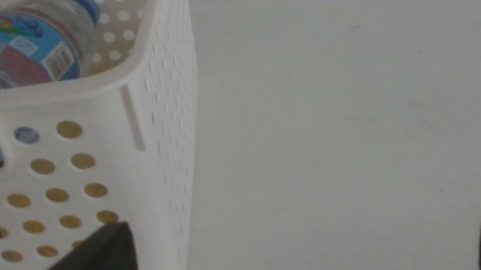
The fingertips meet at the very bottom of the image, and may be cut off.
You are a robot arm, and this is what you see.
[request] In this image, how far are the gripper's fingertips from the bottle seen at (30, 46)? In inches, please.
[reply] approx. 11 inches
